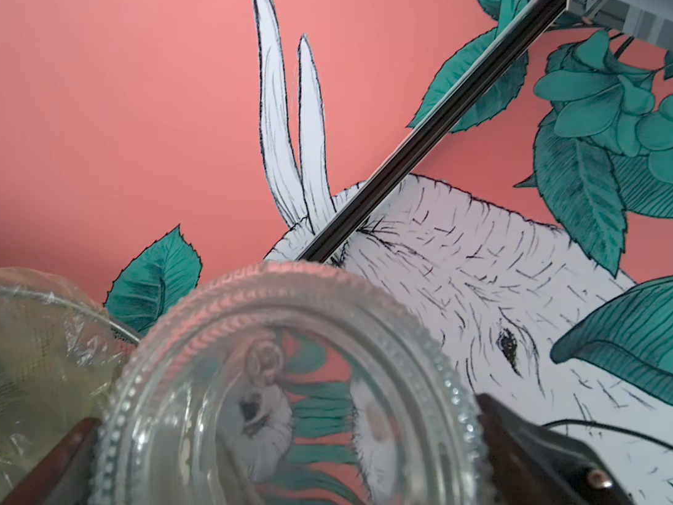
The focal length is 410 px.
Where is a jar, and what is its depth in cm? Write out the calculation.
Position in the image: (219, 441)
Endpoints: (104, 423), (477, 423)
Apparent size = 477 - 104 = 373 px
Physical size ≈ 7.1 cm
Depth = focal length · physical size / apparent size = 410 · 7.1 / 373 = 7.8 cm
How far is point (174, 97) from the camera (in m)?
0.470
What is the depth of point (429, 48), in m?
0.665
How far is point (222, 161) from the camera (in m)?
0.567
